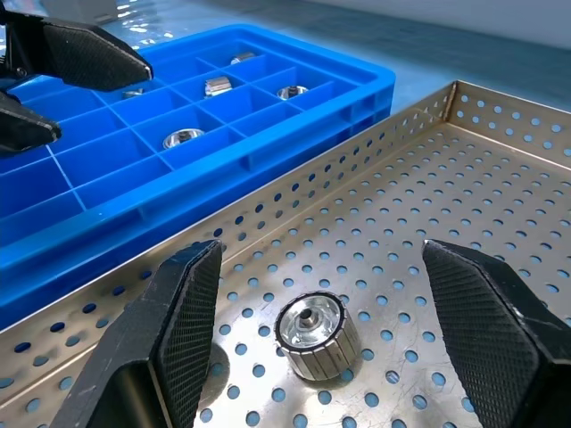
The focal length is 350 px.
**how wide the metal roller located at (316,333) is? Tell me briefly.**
Somewhere near 1.3 inches.

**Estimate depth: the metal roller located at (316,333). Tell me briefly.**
Somewhere near 6.1 inches.

